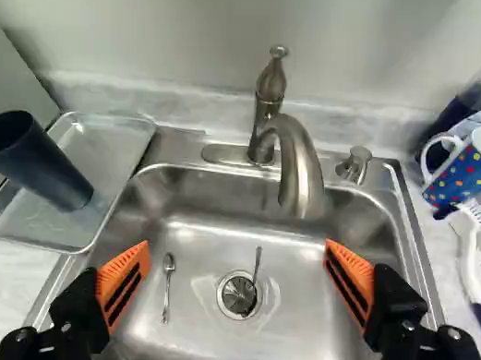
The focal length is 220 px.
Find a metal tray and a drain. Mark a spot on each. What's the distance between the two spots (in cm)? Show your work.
Metal tray: pixel (103, 145), depth ≈ 51.0 cm
Drain: pixel (237, 294), depth ≈ 54.5 cm
Gap in the image plane ≈ 47.7 cm
Depth gap = 54.5 - 51.0 = 3.5 cm
Distance = √(gap in the image plane² + depth gap²) = √(47.7² + 3.5²) = 47.8 cm
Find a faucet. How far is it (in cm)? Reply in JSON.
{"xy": [301, 196], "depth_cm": 22.9}
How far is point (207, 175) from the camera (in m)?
0.489
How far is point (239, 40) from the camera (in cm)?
39.6
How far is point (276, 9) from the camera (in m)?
0.350
